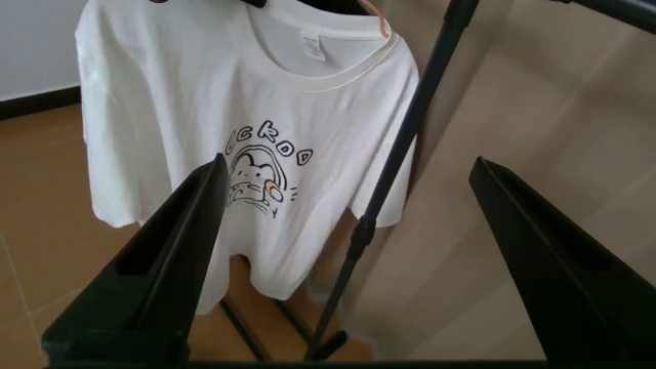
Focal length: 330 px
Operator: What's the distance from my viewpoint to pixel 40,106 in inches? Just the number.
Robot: 57.1
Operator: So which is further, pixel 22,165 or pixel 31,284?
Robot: pixel 22,165
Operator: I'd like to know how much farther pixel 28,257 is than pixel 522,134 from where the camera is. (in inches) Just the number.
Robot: 23.6
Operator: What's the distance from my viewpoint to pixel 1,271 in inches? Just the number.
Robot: 40.7
